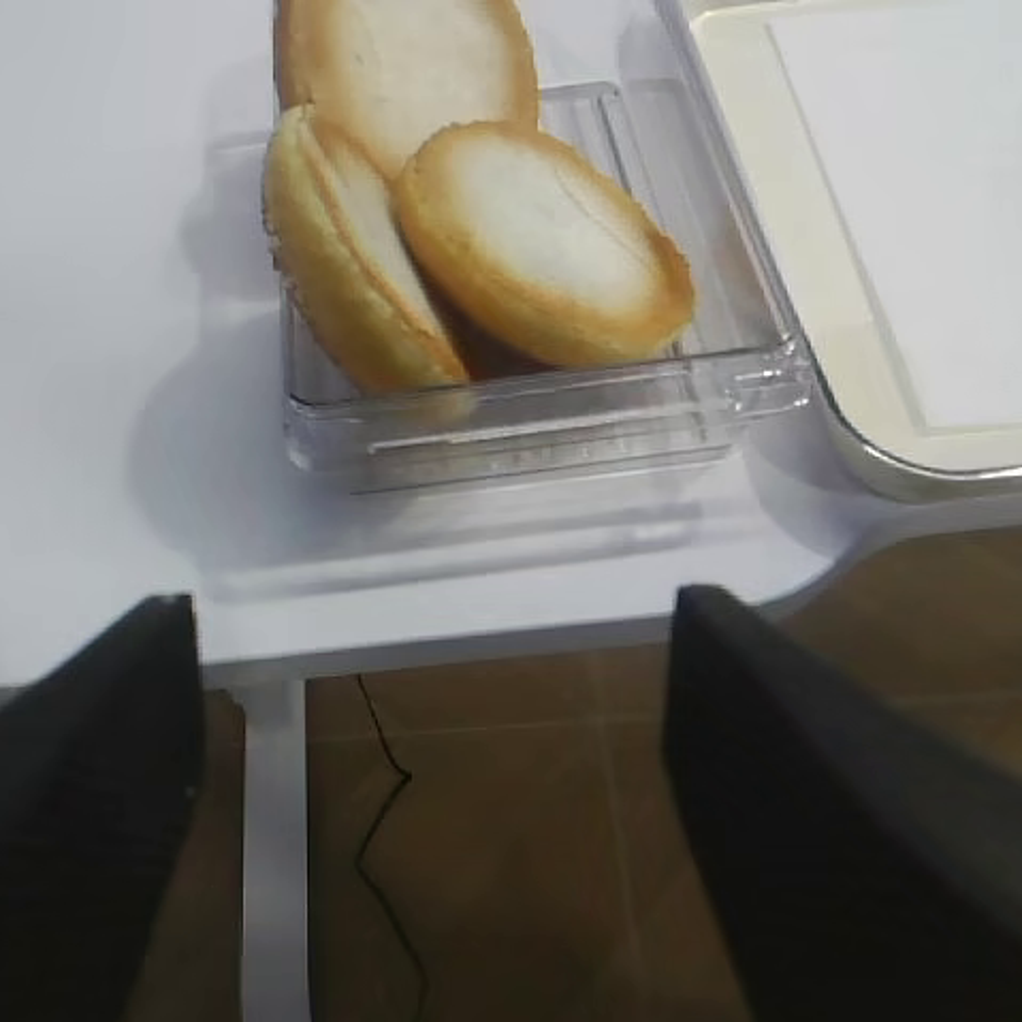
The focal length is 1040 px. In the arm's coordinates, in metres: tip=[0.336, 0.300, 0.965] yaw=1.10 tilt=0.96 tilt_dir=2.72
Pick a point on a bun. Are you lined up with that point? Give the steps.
Bun: pixel (534, 240)
Spot straight below the gripper: (473, 931)
Offset right in the image ≈ 0.026 m
Offset up in the image ≈ 0.178 m
Image right, in the arm's axes = (cos(yaw), sin(yaw)) = (cos(1.10), sin(1.10)) = (0.454, 0.891)
Image up, in the arm's axes = (-sin(yaw), cos(yaw)) = (-0.891, 0.454)
Move = offset right × image right + offset up × image up = 0.026 × (0.454, 0.891) + 0.178 × (-0.891, 0.454) = (-0.147, 0.104) m
Target = tip + move = (0.336, 0.300) + (-0.147, 0.104) = (0.189, 0.404) m
Distance to move = √((-0.147)² + 0.104²) = 0.180 m
Lined up (within 0.02 m)? 0.180 ≥ 0.02, so no
